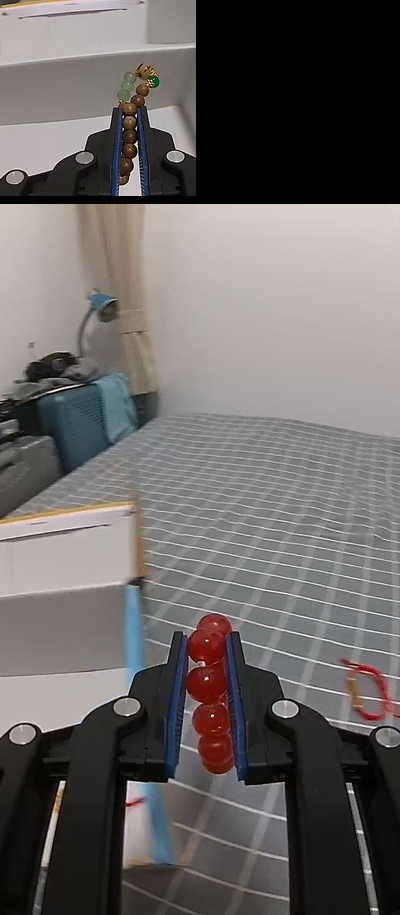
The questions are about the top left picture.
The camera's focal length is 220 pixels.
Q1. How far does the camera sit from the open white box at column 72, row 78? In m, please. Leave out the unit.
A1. 0.280

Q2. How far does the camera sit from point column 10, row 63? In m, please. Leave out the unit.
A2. 0.253

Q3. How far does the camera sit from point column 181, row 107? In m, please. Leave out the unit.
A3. 0.349

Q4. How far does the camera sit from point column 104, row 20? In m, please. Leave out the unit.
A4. 0.467

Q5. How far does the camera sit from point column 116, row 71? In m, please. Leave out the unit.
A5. 0.279

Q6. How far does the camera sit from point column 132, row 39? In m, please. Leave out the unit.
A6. 0.478

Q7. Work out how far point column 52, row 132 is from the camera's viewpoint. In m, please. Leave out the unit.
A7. 0.332

